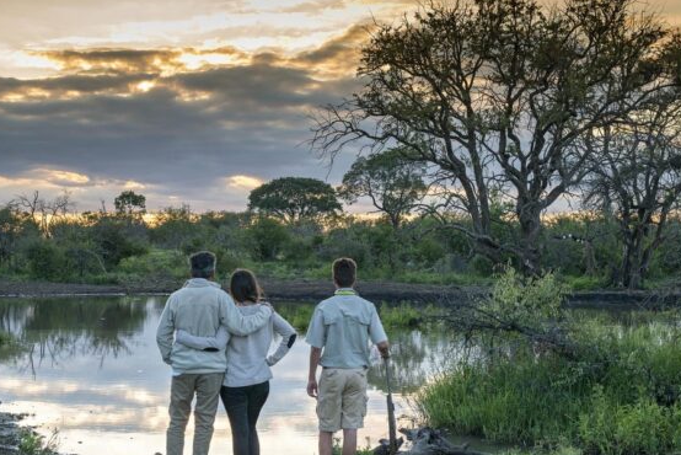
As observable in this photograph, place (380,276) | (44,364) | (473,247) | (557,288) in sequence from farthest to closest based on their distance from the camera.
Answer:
(380,276) > (473,247) > (44,364) > (557,288)

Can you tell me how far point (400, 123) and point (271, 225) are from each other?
3074 centimetres

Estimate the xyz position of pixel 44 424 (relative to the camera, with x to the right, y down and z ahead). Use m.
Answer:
(-4.26, 2.85, 13.51)

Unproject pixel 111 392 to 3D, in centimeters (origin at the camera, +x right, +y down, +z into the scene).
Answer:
(-402, 290, 1643)

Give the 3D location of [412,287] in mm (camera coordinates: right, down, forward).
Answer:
(3303, 2738, 42990)

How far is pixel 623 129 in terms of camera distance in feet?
92.7

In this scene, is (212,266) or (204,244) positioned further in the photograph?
(204,244)

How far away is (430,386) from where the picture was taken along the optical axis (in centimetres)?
1473

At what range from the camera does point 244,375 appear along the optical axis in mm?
7837

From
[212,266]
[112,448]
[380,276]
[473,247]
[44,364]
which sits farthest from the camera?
[380,276]

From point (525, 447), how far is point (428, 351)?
33.8 ft

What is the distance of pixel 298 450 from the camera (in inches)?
472

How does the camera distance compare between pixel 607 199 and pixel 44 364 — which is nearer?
pixel 44 364

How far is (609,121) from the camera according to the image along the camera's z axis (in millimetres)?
28196

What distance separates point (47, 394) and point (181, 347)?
961cm

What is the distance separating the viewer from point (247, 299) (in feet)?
26.1

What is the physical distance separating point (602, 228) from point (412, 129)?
287 inches

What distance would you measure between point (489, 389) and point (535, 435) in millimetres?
1531

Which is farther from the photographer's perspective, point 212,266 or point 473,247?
point 473,247

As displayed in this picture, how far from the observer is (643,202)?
35.8m

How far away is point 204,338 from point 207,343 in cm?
4

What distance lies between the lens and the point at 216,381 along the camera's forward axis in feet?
25.6

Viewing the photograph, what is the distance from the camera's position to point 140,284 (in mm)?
44927
